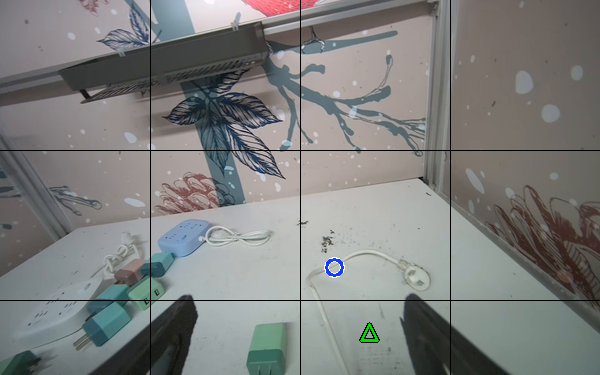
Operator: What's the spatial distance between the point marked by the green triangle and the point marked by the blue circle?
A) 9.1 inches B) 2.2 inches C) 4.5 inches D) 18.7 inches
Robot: C)
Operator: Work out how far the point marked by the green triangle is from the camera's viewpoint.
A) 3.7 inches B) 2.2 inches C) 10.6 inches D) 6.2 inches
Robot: C)
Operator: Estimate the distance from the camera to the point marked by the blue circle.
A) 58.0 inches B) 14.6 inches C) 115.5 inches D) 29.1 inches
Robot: B)
